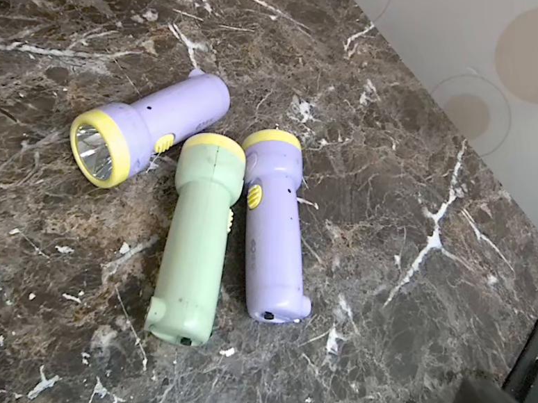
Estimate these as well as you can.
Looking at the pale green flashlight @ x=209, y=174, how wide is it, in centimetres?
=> Probably around 3.4 centimetres.
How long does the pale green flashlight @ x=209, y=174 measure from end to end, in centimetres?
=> Roughly 12.0 centimetres at its longest.
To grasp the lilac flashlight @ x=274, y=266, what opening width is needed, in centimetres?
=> 3.5 centimetres
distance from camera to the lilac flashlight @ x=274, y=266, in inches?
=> I'd say 11.4 inches.
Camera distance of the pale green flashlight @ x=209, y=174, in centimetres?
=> 29.5 centimetres.
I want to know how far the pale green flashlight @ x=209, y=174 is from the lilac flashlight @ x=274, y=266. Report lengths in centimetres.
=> ~6.7 centimetres
